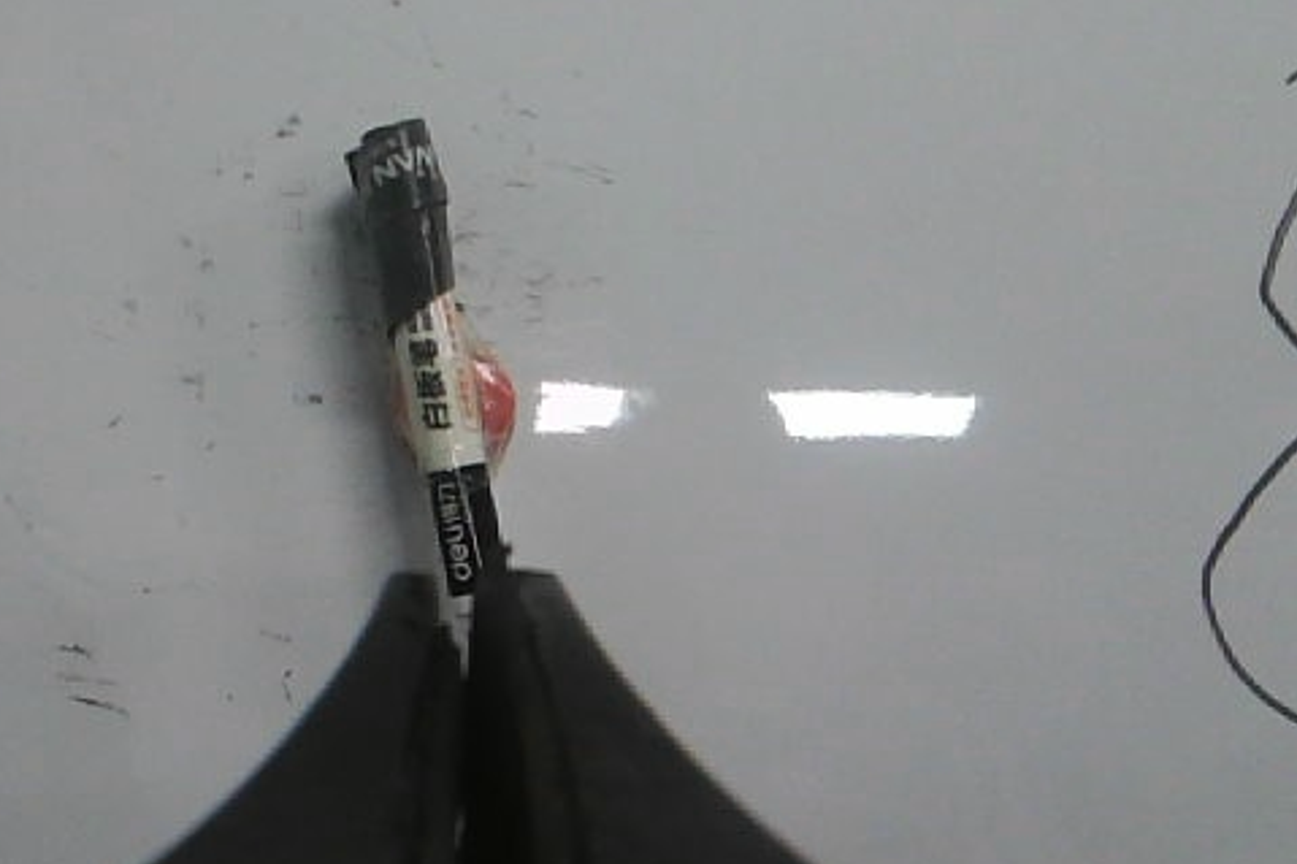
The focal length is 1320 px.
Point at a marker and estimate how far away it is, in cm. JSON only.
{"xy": [396, 169], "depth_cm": 30.2}
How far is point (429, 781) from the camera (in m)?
0.089
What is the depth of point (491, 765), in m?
0.106
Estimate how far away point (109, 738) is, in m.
0.320
